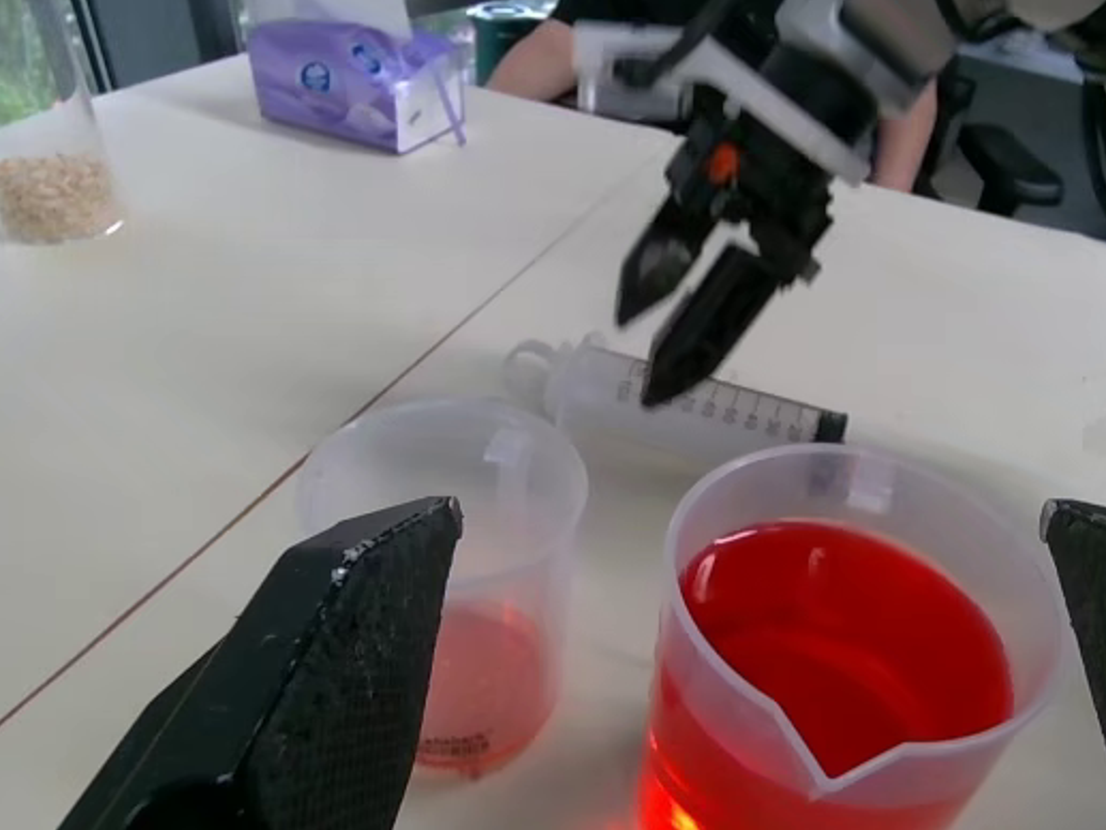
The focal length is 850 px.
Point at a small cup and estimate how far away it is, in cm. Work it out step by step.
Pixel: (512, 471)
Edges: (399, 407), (550, 714)
Apparent size = sqrt((550 - 399)**2 + (714 - 407)**2) = 342 px
Physical size ~ 10.3 cm
Distance = focal length * physical size / apparent size = 850 * 10.3 / 342 = 25.6 cm
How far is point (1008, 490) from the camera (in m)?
0.385
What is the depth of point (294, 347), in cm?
40.3
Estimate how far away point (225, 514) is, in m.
0.313
